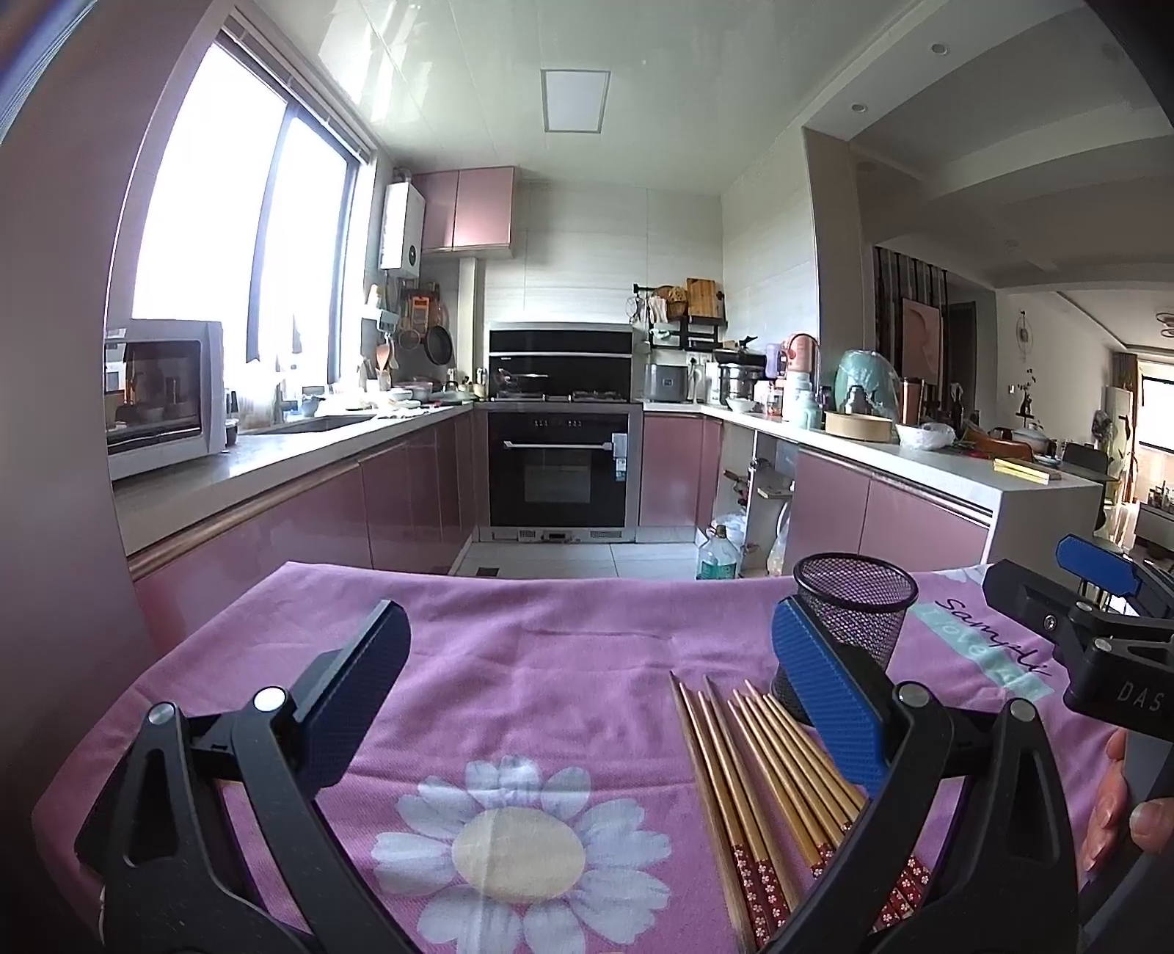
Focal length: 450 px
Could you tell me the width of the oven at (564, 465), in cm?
80.4
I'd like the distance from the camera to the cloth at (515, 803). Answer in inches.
7.1
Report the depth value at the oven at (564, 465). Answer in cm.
241.0
